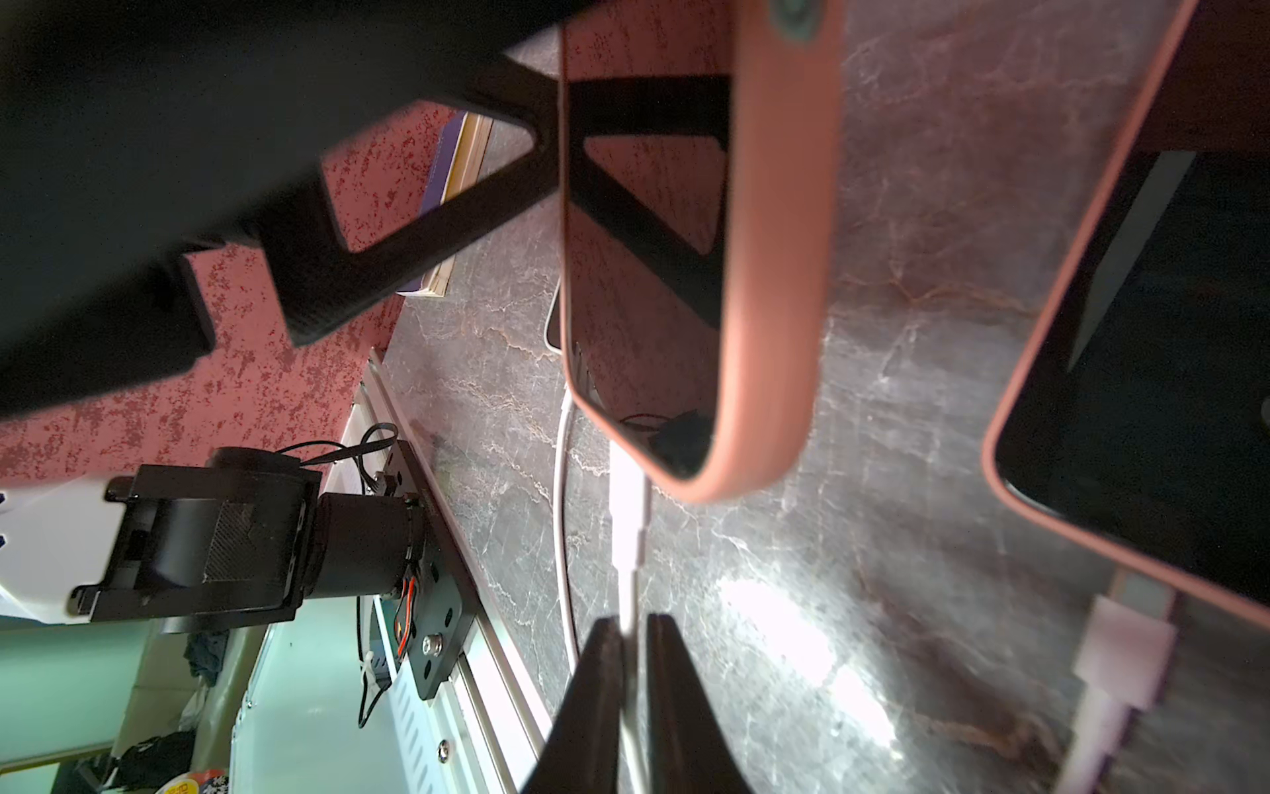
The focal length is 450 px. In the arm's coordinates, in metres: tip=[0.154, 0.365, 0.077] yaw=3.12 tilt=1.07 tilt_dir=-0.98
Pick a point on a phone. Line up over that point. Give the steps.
Phone: pixel (1126, 448)
Where the gripper would land: (783, 620)
Error right in the picture: about 0.082 m
Error up in the picture: about 0.037 m
Picture right, in the arm's axes = (cos(yaw), sin(yaw)) = (cos(3.12), sin(3.12)) = (-1.000, 0.022)
Picture up, in the arm's axes = (-sin(yaw), cos(yaw)) = (-0.022, -1.000)
Move = error right * picture right + error up * picture up = 0.082 * (-1.000, 0.022) + 0.037 * (-0.022, -1.000) = (-0.083, -0.035) m
New position = tip + move = (0.154, 0.365) + (-0.083, -0.035) = (0.071, 0.330) m
Length of the move = sqrt((-0.083)^2 + (-0.035)^2) = 0.090 m
Lined up to begin with (within 0.02 m)? 0.090 >= 0.02, so no
